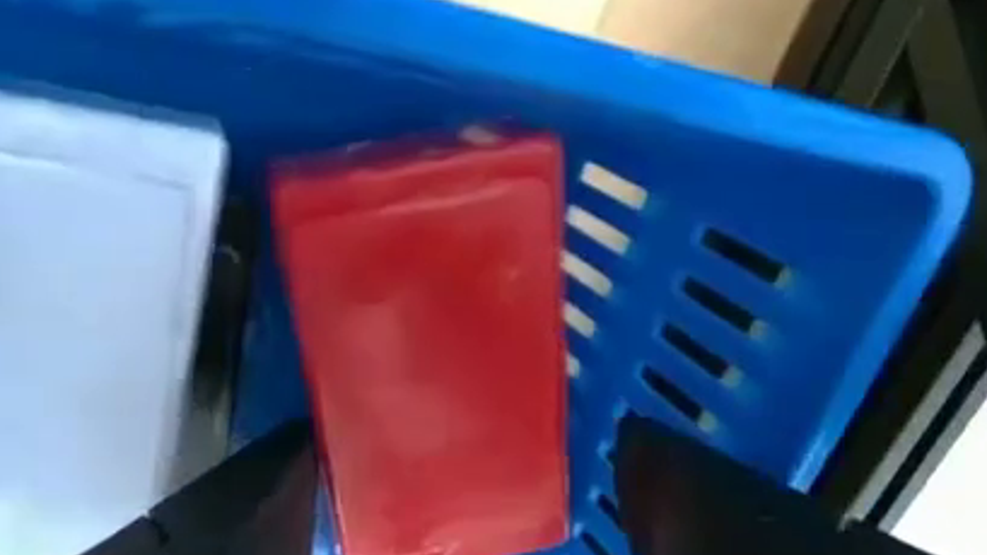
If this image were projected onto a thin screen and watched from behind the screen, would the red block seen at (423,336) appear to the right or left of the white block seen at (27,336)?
left
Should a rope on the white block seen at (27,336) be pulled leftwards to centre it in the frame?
no
